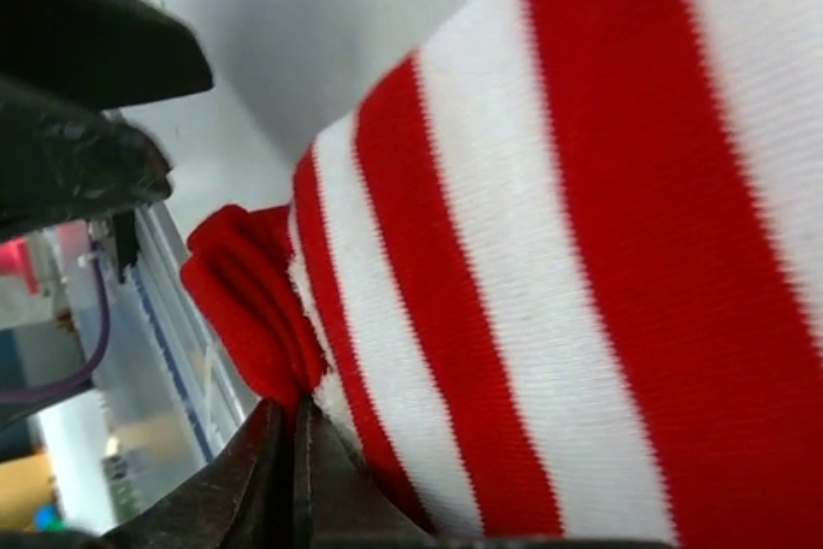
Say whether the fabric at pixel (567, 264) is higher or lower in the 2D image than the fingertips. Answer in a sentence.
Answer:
The fabric at pixel (567, 264) is higher in the 2D image.
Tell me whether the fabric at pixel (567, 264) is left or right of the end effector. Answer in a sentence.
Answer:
In the photo, the fabric at pixel (567, 264) is found to the right of the gripper.
